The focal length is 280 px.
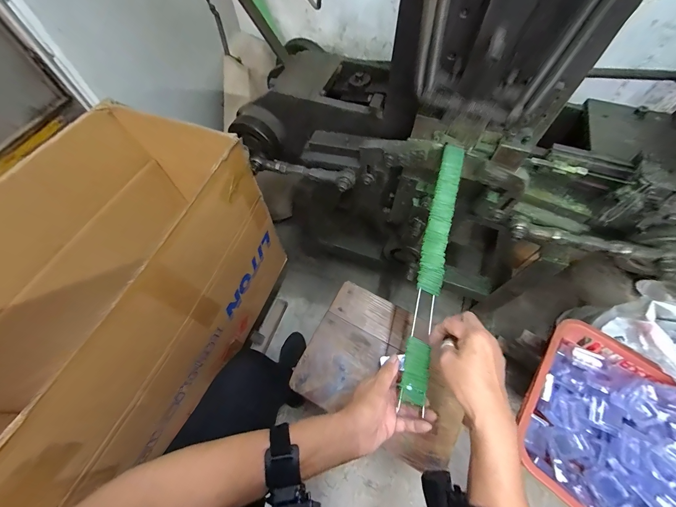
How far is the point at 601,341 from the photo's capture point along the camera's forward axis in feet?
2.336

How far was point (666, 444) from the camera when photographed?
24.27 inches

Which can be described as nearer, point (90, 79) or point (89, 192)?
point (89, 192)

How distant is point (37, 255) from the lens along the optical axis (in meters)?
0.534

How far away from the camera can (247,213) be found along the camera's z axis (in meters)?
0.588

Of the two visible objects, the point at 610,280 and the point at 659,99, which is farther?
the point at 610,280

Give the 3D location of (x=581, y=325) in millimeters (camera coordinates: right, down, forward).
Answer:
(613, 182, 714)

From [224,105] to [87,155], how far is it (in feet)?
1.881

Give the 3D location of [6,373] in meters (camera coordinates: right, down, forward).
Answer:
(-0.614, 0.221, 0.526)

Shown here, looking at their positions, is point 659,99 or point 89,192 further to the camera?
point 659,99

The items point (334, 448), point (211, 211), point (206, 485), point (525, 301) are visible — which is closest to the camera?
point (206, 485)

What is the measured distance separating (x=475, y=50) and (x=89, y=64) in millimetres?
890

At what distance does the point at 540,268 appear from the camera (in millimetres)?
788

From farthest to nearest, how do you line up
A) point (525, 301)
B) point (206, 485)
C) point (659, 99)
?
point (525, 301), point (659, 99), point (206, 485)

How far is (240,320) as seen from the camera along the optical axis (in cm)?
69.1

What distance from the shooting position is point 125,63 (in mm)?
777

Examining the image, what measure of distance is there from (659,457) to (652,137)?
2.184 feet

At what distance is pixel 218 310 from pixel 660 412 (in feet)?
3.419

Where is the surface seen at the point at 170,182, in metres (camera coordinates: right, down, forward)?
(-0.427, -0.181, 0.724)

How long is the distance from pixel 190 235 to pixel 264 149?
1.287 feet

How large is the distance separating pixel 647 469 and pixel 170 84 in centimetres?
159.5

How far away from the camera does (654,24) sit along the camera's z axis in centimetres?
77.5

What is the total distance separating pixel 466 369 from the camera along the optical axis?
1.003 feet
